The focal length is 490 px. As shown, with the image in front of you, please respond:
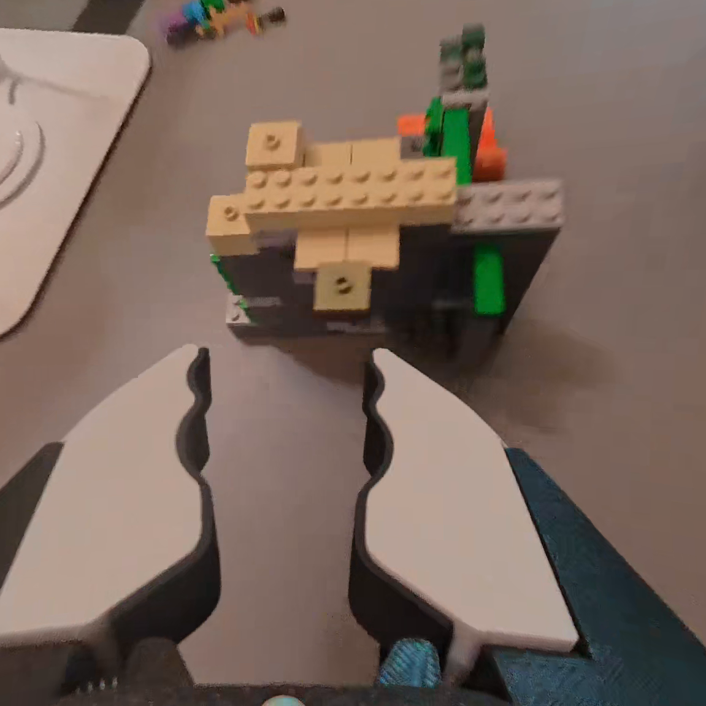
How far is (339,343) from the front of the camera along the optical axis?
0.24 metres

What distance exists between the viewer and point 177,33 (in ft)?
1.09

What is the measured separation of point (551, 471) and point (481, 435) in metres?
0.13

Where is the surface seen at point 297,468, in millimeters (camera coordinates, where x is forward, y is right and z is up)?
(221, -27, -54)

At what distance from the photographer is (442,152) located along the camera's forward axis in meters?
0.20

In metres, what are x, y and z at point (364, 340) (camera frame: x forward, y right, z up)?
(0.243, 0.004, 0.005)

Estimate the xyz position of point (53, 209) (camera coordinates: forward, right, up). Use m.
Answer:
(0.284, -0.182, 0.086)

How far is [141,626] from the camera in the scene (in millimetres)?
59

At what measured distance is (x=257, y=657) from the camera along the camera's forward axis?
193mm

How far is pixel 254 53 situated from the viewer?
32.1cm

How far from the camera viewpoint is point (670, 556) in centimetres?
20.0

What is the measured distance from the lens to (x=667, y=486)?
0.21 metres

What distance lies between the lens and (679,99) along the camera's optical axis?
0.28m
